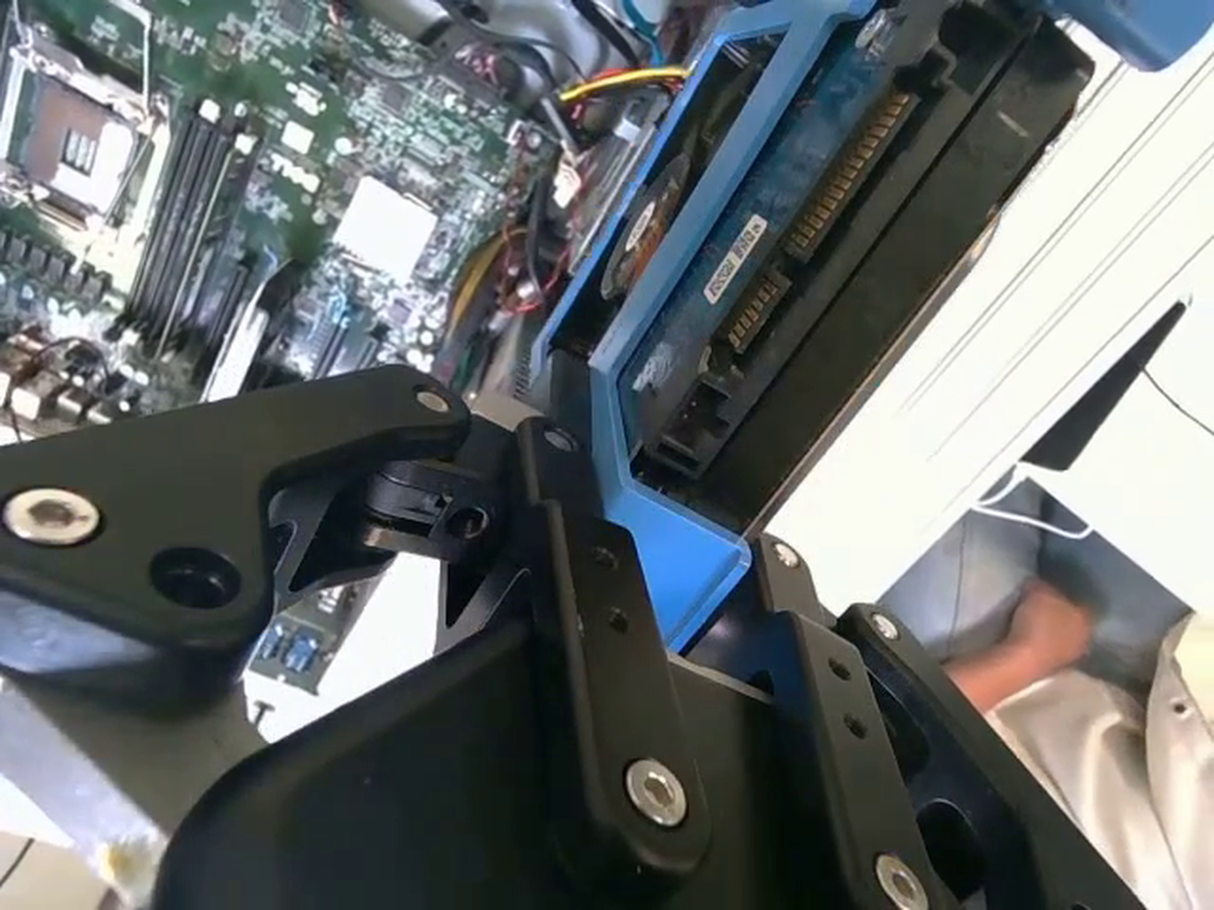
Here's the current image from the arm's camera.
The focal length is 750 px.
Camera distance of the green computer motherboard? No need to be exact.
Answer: 41 cm
